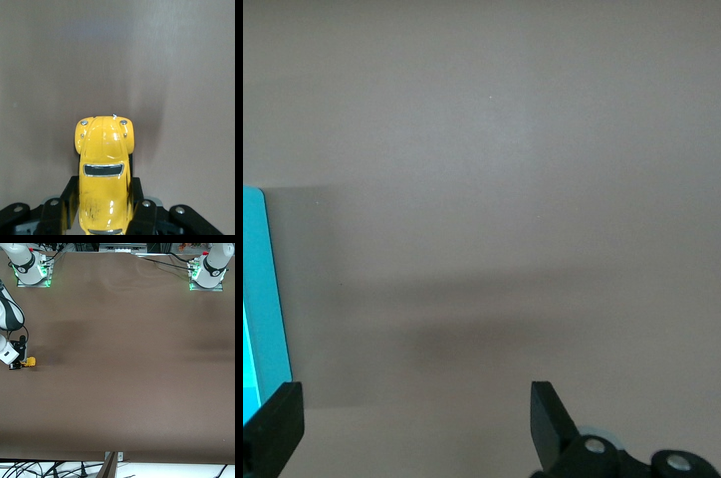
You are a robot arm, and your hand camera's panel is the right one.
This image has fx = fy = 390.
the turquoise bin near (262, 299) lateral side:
left
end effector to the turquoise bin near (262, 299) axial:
0.342 m
